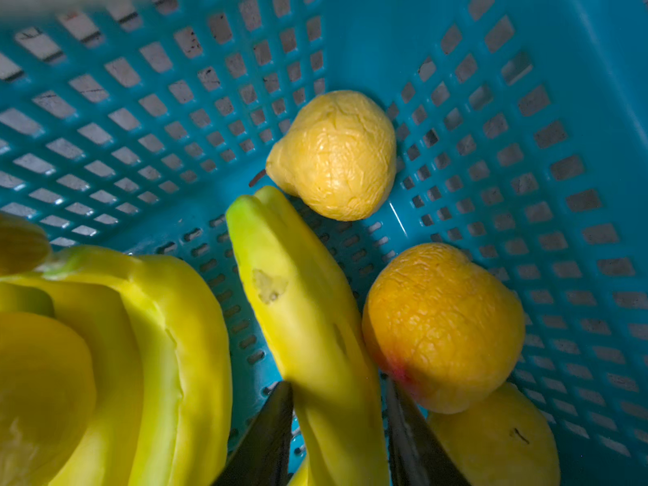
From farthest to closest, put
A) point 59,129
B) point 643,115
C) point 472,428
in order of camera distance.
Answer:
point 472,428 > point 59,129 > point 643,115

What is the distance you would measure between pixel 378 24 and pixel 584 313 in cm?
12.5

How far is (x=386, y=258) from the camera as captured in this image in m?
0.158

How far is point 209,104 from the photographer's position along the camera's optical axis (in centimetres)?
10.8

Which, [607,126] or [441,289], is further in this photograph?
[441,289]

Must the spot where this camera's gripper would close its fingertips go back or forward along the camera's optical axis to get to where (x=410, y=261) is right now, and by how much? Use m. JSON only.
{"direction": "forward", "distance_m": 0.025}

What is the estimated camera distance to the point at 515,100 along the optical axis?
8.2cm

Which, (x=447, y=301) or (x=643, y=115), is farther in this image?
(x=447, y=301)

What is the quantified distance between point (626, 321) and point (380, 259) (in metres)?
0.099

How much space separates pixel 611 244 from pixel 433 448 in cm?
7.5

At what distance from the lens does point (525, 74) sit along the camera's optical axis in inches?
3.02

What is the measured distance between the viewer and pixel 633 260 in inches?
2.88

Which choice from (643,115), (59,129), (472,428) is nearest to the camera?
(643,115)

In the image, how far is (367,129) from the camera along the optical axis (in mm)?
107

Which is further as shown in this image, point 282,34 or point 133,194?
point 133,194

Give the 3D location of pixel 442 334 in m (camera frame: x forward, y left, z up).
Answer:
(0.098, -0.044, -0.031)

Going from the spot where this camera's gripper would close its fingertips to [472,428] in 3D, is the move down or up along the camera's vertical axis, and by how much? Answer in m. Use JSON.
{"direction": "down", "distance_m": 0.025}

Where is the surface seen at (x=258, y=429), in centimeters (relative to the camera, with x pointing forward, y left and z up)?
(6.9, 1.6, -4.3)

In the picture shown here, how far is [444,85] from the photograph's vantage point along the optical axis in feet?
0.330

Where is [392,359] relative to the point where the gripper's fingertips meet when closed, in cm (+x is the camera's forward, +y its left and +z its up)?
(1.2, -2.4, 0.6)

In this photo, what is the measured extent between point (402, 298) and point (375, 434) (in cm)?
4.5

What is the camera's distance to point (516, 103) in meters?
0.082

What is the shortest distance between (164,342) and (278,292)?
5.3 cm

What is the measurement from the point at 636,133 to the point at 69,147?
0.167 m

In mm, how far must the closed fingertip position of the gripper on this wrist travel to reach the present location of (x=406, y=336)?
34

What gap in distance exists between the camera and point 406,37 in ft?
0.334

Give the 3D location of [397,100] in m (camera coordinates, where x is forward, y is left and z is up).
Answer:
(0.123, -0.034, 0.061)
